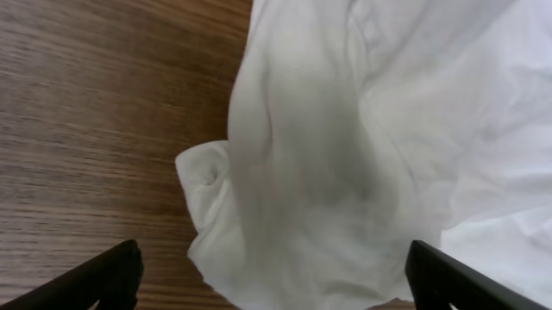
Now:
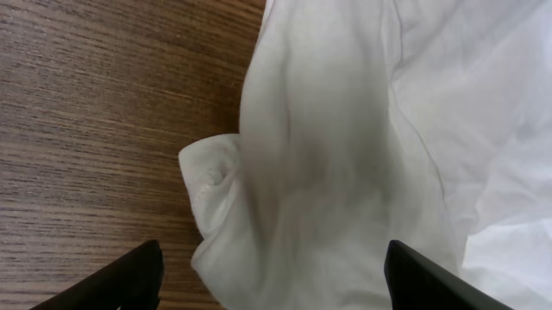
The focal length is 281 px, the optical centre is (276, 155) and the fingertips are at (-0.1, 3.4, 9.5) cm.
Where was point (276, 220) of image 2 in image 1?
[264, 218]
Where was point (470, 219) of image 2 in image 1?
[444, 214]
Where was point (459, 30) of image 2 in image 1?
[420, 45]
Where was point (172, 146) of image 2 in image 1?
[170, 152]
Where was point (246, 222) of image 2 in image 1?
[235, 218]
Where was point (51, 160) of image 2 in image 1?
[63, 167]
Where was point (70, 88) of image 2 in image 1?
[79, 103]
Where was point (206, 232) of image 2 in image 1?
[200, 227]
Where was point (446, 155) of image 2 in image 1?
[416, 155]
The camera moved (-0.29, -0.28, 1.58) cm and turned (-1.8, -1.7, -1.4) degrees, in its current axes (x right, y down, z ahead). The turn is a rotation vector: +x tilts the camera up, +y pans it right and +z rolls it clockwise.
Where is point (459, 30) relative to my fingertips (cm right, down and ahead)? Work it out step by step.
Same point in image 1: (420, 45)
Lens distortion: small
Corrected for the turn = (420, 45) rotated by (1.8, 1.7, 1.4) degrees = (435, 37)
Disparity in x = 435 - 459 = -24 px
Pixels from centre = 435 - 276 = 159 px
Depth = (focal length * move right - pixels from centre * move ahead) / disparity = (281 * (-0.29) - 159 * 1.58) / (-24) = (-81.49 - 251.22) / (-24) = -332.71 / (-24) = 13.9 cm
Right of the camera = (x - centre x) * depth / focal length = (459 - 276) * 13.9 / 281 = 9.1 cm
Down from the camera = (y - centre y) * depth / focal length = (30 - 155) * 13.9 / 281 = -6.2 cm
From the fingertips = (right, down, depth) - fingertips = (9.1, -6.2, 13.9) - (-0.1, 3.4, 9.5) = (9.2, -9.6, 4.4) cm
Is that point where the fingertips would close? no
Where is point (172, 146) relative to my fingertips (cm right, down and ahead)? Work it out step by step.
Same point in image 1: (170, 152)
Lens distortion: small
Corrected for the turn = (170, 152) rotated by (1.8, 1.7, 1.4) degrees = (180, 141)
Disparity in x = 180 - 172 = 8 px, too small to triangulate
Depth ~ 11.0 cm
Right of the camera = (x - centre x) * depth / focal length = (172 - 276) * 11.0 / 281 = -4.1 cm
Down from the camera = (y - centre y) * depth / focal length = (146 - 155) * 11.0 / 281 = -0.4 cm
From the fingertips = (right, down, depth) - fingertips = (-4.1, -0.4, 11.0) - (-0.1, 3.4, 9.5) = (-4.0, -3.8, 1.5) cm
Is that point where the fingertips would close? no
